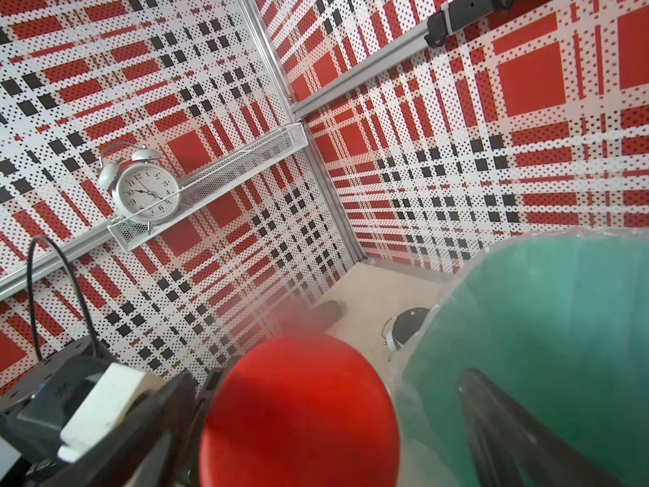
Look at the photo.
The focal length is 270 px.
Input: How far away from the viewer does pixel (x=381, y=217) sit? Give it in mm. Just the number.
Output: 752
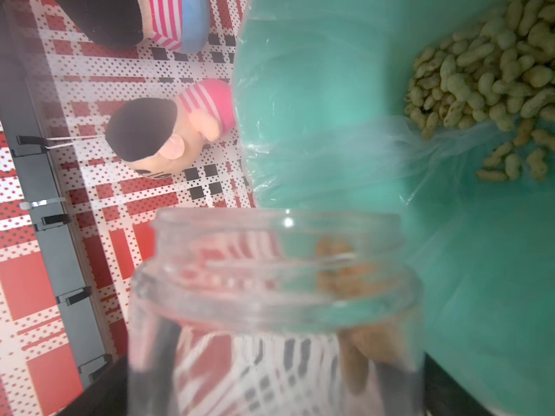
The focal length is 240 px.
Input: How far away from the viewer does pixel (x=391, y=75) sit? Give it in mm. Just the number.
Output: 266
